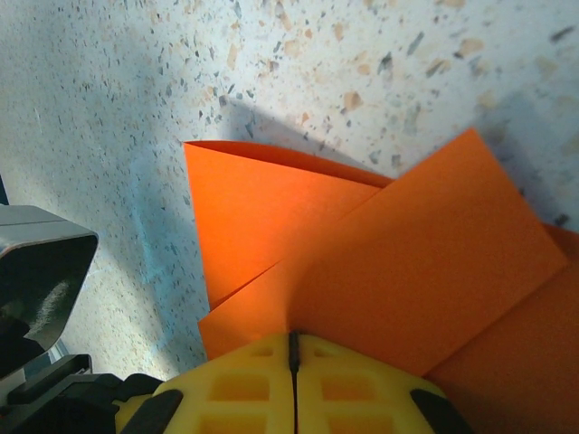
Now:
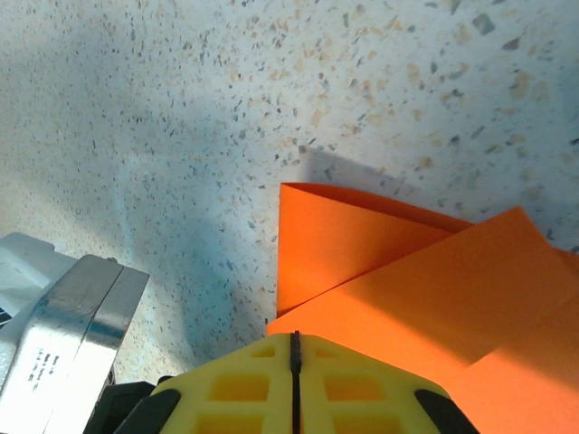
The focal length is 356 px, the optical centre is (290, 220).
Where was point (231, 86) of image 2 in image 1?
[152, 31]
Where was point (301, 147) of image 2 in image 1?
[221, 99]
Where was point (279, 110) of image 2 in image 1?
[197, 53]
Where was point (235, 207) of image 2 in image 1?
[171, 180]
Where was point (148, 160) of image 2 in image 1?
[99, 132]
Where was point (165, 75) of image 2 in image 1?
[99, 30]
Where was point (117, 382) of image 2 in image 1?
[106, 370]
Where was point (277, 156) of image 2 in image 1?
[200, 114]
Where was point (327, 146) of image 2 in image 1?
[246, 92]
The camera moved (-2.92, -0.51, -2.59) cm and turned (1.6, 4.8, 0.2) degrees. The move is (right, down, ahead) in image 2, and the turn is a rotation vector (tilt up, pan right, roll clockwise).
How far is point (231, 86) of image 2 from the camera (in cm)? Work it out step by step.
Match in image 1: (152, 31)
Lens distortion: small
Without the rotation = (152, 31) rotated by (-1.6, -4.8, -0.2) degrees = (118, 37)
Parallax in x = 118 - 231 = -113 px
Pixels from centre = 118 - 290 = -172 px
Depth = (focal length * move right - pixels from centre * move ahead) / parallax = (356 * (-2.92) - (-172) * (-2.59)) / (-113) = (-1039.52 - 445.48) / (-113) = -1485 / (-113) = 13.1 cm
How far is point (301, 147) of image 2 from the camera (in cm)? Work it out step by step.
Match in image 1: (221, 99)
Lens distortion: small
Without the rotation = (221, 99) rotated by (-1.6, -4.8, -0.2) degrees = (190, 108)
Parallax in x = 190 - 301 = -111 px
Pixels from centre = 190 - 290 = -100 px
Depth = (focal length * move right - pixels from centre * move ahead) / parallax = (356 * (-2.92) - (-100) * (-2.59)) / (-111) = (-1039.52 - 259) / (-111) = -1298.52 / (-111) = 11.7 cm
